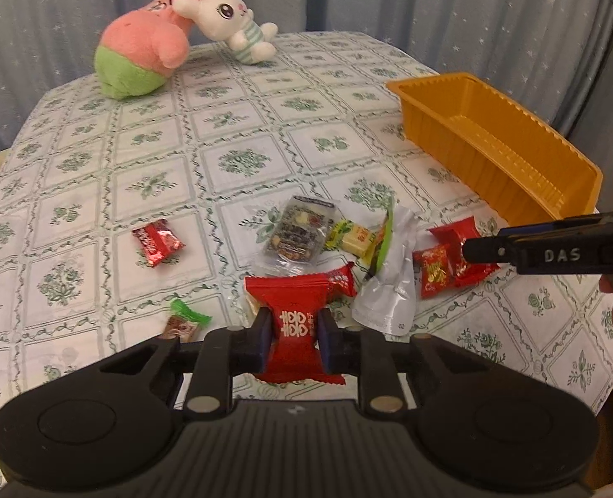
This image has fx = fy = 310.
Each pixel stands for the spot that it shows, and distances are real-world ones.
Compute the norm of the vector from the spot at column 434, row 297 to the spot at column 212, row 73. approximately 18.5 inches
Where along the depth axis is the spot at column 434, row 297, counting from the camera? approximately 9.2 inches
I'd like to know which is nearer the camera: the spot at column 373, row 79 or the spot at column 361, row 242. the spot at column 361, row 242
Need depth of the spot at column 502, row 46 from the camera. approximately 30.8 inches
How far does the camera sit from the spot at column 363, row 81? approximately 17.5 inches
